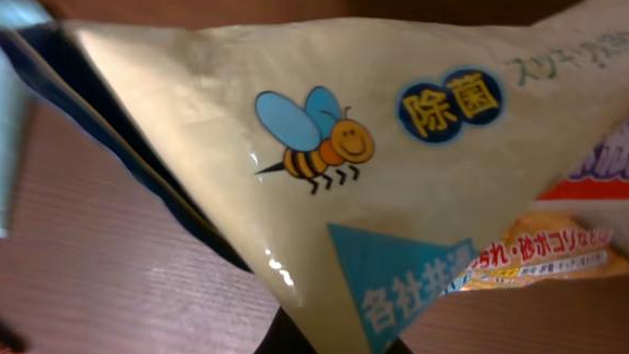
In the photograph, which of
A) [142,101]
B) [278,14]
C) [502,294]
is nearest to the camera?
[142,101]

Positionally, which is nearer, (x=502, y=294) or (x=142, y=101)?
(x=142, y=101)

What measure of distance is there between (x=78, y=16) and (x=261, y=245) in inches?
8.33

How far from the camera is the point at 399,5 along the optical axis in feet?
0.696

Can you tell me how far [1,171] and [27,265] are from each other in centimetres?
5.9

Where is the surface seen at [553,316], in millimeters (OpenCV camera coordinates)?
(163, 95, 236)

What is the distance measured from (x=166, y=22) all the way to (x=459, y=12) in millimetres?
178

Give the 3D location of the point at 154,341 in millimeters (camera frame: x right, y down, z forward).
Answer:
(-101, 104, 224)

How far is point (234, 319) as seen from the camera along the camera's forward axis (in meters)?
0.225

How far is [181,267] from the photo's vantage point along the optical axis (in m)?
0.221

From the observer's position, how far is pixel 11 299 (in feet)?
0.715

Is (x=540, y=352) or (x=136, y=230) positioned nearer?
(x=136, y=230)

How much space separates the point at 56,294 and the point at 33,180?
7.1 centimetres

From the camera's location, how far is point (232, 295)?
8.81 inches

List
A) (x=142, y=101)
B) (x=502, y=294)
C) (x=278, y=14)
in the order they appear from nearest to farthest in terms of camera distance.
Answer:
(x=142, y=101)
(x=278, y=14)
(x=502, y=294)

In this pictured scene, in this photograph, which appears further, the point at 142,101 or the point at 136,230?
the point at 136,230

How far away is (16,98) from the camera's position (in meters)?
0.206

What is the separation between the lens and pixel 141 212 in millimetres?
216

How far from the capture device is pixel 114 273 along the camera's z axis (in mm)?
219

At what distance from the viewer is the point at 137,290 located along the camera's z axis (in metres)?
0.221

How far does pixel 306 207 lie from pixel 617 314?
0.923 feet

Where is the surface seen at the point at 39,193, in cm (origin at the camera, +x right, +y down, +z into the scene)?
(-16.5, 1.0, 21.3)

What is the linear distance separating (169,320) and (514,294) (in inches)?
8.90
